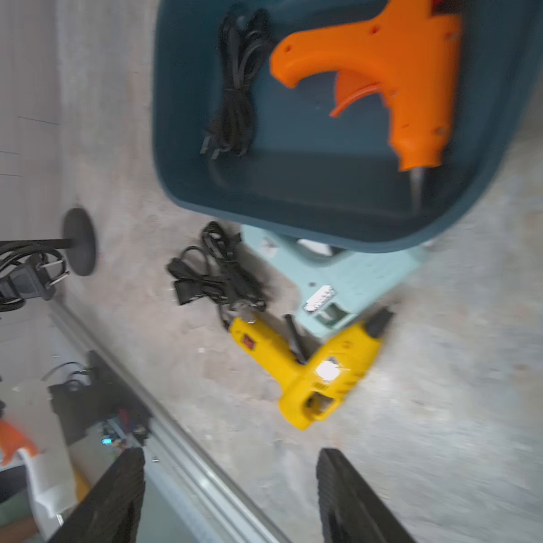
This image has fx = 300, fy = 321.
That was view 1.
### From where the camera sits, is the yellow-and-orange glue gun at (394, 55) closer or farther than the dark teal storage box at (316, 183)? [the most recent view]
closer

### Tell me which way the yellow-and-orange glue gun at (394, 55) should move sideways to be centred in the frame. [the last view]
left

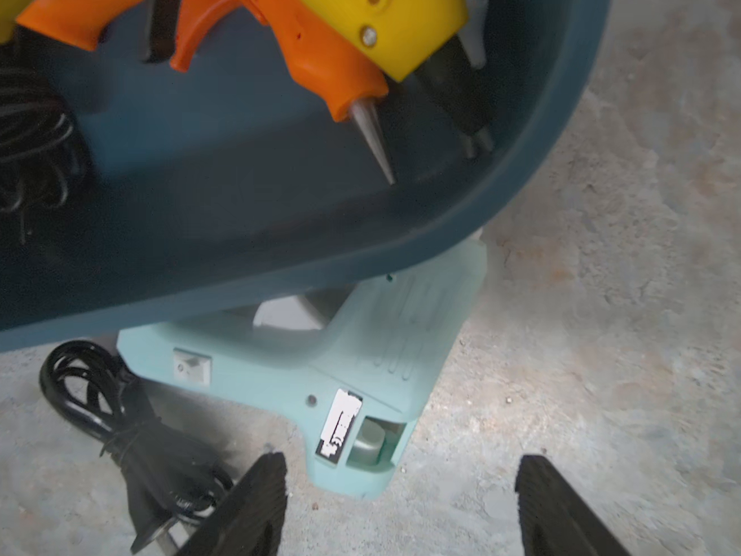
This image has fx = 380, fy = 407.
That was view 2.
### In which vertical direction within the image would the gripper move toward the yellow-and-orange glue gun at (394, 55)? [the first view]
up

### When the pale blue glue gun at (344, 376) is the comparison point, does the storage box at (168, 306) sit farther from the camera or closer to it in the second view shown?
closer

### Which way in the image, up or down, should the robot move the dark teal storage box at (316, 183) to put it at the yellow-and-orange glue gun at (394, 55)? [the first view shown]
up

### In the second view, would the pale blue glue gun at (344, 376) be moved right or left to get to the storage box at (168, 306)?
left

